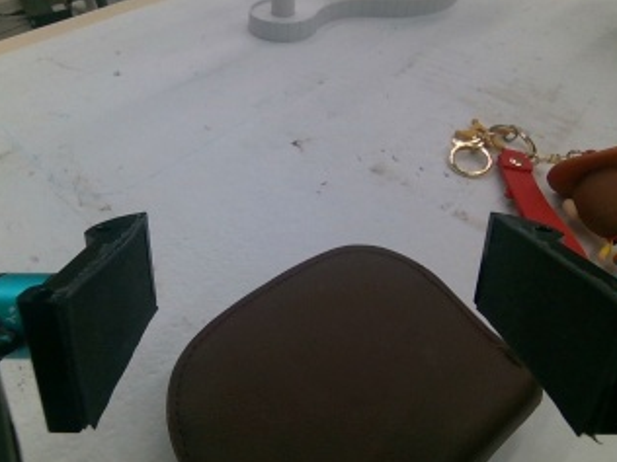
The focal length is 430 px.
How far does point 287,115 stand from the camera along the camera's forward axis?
0.278m

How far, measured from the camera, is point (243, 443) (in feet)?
0.387

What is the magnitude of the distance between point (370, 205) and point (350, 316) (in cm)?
9.0

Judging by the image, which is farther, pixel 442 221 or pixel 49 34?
pixel 49 34

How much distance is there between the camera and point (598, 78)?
335mm

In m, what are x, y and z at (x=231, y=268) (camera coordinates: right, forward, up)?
(-0.036, 0.193, -0.017)

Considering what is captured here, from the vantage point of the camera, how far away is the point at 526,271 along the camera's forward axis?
0.091 m

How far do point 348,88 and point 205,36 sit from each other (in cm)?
13.9

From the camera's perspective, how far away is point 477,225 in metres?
0.222

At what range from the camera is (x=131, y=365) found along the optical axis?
0.158 metres

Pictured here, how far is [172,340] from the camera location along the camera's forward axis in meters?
0.168

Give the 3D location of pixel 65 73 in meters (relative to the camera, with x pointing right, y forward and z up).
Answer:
(-0.181, 0.302, 0.118)

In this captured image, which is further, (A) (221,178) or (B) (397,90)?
(B) (397,90)

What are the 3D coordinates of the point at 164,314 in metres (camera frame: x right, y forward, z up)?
(-0.061, 0.175, -0.035)

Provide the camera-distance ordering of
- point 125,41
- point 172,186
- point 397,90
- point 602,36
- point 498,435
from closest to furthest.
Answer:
point 498,435, point 172,186, point 397,90, point 125,41, point 602,36

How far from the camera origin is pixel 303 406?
0.416 ft

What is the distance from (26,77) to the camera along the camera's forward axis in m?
0.295

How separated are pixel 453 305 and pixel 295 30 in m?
0.278

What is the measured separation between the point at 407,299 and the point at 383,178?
102mm

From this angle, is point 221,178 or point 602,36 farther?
point 602,36

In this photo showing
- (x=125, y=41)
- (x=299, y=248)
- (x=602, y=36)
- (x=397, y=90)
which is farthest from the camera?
(x=602, y=36)

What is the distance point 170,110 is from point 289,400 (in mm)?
216
